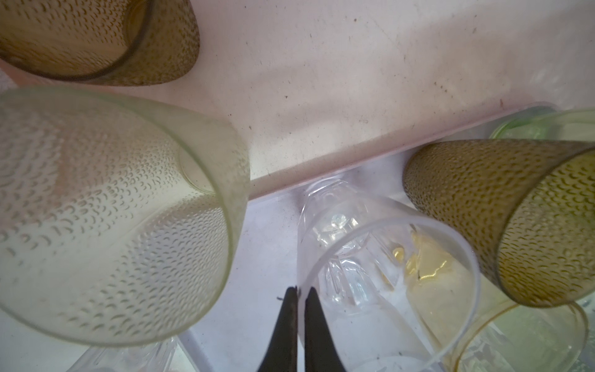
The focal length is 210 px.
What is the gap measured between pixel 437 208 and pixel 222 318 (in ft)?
0.704

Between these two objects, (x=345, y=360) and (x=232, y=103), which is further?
(x=232, y=103)

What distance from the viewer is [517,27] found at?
0.158m

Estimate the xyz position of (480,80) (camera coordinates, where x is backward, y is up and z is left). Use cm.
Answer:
(-16.6, 7.7, -14.5)

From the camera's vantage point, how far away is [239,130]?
16.2 cm

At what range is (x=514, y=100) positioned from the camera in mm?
174

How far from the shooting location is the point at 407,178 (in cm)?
17.1

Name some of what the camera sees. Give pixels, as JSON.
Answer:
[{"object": "clear glass", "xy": [370, 258]}]

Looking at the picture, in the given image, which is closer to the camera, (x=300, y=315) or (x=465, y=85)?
(x=300, y=315)

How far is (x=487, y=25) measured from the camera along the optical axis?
15.6 cm

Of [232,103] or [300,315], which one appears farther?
[232,103]

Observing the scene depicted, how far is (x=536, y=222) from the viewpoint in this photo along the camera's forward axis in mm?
132

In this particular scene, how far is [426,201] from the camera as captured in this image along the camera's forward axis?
0.142m

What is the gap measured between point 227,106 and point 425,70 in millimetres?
154

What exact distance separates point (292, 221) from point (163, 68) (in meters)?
0.134

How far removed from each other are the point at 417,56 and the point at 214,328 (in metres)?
0.293

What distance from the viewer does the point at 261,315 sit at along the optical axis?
0.213 metres

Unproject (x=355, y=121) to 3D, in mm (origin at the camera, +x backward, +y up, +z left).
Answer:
(-167, 46, -45)
